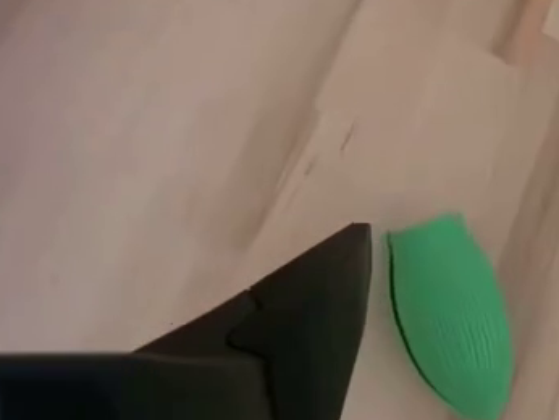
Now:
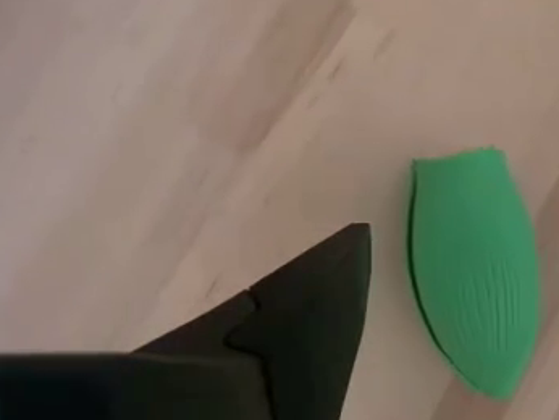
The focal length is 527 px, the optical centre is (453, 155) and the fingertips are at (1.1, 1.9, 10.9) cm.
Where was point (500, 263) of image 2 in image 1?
[472, 310]
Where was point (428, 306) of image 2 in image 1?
[418, 354]
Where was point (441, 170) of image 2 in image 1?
[411, 238]
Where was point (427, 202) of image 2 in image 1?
[403, 268]
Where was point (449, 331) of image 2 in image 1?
[438, 373]
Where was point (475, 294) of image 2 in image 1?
[455, 339]
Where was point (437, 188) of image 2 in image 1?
[410, 254]
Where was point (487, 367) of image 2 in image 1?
[474, 399]
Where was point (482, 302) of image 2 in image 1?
[462, 345]
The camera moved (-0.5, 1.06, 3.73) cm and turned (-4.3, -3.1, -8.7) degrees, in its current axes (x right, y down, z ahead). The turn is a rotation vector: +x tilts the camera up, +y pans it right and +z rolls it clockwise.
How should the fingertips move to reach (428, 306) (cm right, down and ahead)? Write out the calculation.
Match in image 1: (418, 354)
Lens distortion: small
With the camera's turn undone = (418, 354) rotated by (4.3, 3.1, 8.7) degrees = (421, 304)
Shift in x = 421 - 428 = -7 px, too small to triangulate
Depth ~ 17.5 cm
Right of the camera = (x - centre x) * depth / focal length = (428 - 453) * 17.5 / 527 = -0.8 cm
Down from the camera = (y - centre y) * depth / focal length = (306 - 155) * 17.5 / 527 = 5.0 cm
Offset = (right, down, depth) - fingertips = (-0.8, 5.0, 17.5) - (1.1, 1.9, 10.9) = (-1.9, 3.1, 6.6) cm
Is that point where the fingertips would close? no
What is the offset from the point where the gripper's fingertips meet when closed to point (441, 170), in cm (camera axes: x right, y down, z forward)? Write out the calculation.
Match in image 1: (411, 238)
Lens distortion: small
With the camera's turn undone = (411, 238) rotated by (4.3, 3.1, 8.7) degrees = (431, 193)
Shift in y = 193 - 170 = 23 px
Pixels from centre = 193 - 155 = 38 px
Depth = (focal length * move down - pixels from centre * move ahead) / shift = (527 * 1.06 - 38 * 3.73) / 23 = (558.62 - 141.74) / 23 = 416.88 / 23 = 18.1 cm
Right of the camera = (x - centre x) * depth / focal length = (441 - 453) * 18.1 / 527 = -0.4 cm
Down from the camera = (y - centre y) * depth / focal length = (170 - 155) * 18.1 / 527 = 0.5 cm
Offset = (right, down, depth) - fingertips = (-0.4, 0.5, 18.1) - (1.1, 1.9, 10.9) = (-1.5, -1.4, 7.2) cm
Is that point where the fingertips would close? no
